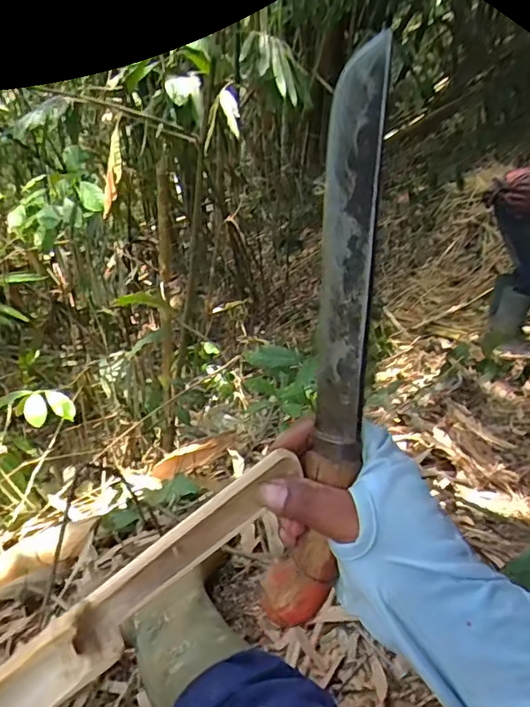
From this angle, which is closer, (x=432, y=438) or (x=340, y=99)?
(x=340, y=99)

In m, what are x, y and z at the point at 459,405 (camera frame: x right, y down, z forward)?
(0.619, 0.166, 1.733)

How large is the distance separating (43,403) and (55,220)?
3.911 ft

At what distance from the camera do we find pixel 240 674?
2.138 feet

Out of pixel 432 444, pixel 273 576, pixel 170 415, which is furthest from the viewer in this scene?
pixel 170 415

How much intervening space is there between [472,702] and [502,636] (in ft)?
0.16

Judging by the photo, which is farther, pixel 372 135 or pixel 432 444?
pixel 432 444

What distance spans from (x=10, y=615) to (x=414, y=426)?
1.14m

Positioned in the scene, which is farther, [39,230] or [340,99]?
[39,230]

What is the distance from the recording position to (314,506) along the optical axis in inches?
11.85

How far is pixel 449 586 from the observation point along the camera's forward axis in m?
0.29

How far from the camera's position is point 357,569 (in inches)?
11.50

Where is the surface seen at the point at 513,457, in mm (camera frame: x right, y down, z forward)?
(614, 258, 1351)

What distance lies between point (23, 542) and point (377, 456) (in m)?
1.20

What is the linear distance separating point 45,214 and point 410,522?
2.53 m

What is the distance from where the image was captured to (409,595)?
286 mm

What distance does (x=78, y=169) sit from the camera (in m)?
2.61

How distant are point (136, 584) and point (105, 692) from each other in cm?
60.5

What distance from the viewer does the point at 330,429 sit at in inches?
12.81

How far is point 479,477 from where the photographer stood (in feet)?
4.21

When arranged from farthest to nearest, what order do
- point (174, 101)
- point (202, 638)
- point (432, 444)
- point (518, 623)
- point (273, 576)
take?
point (174, 101)
point (432, 444)
point (202, 638)
point (273, 576)
point (518, 623)

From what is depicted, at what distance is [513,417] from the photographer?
1724 mm

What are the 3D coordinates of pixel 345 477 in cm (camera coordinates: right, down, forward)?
(4.6, 7.1, 31.1)
